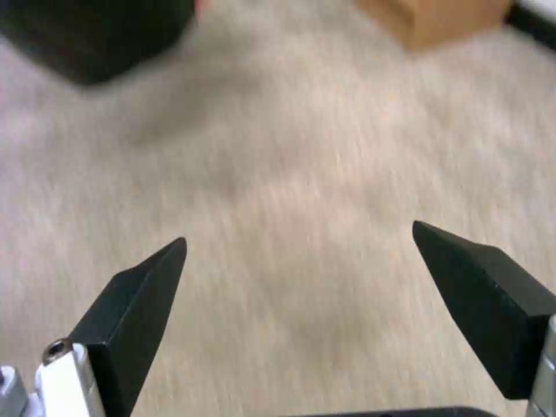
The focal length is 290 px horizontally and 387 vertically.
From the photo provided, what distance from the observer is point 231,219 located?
1.138 ft

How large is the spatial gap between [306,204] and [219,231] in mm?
113

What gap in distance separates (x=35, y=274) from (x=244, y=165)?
0.25m

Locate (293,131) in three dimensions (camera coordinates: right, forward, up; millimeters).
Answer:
(25, 445, 86)

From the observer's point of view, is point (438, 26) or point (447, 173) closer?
point (447, 173)

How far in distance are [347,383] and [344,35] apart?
56.2 cm

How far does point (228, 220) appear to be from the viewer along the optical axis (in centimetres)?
34.6

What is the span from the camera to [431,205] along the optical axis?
1.258 ft

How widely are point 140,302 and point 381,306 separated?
0.881 ft

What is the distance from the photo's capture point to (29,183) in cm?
35.2

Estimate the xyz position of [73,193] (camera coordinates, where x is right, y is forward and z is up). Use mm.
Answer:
(-251, 350, 11)

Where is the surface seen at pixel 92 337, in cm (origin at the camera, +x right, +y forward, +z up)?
(-4.9, 7.5, -2.6)

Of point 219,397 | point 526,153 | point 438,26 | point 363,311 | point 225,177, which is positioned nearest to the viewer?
point 219,397

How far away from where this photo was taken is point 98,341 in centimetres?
7.3

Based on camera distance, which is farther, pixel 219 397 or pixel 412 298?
pixel 412 298

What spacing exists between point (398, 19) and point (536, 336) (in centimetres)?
63.1

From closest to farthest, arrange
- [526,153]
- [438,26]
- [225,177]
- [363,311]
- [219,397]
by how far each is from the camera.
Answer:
[219,397]
[363,311]
[225,177]
[526,153]
[438,26]

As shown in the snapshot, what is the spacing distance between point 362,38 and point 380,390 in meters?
0.56

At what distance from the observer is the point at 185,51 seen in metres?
0.55

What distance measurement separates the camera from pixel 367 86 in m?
0.53

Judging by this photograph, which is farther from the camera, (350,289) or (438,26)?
(438,26)

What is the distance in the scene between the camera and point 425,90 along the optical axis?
542mm

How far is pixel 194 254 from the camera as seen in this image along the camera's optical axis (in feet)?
1.04
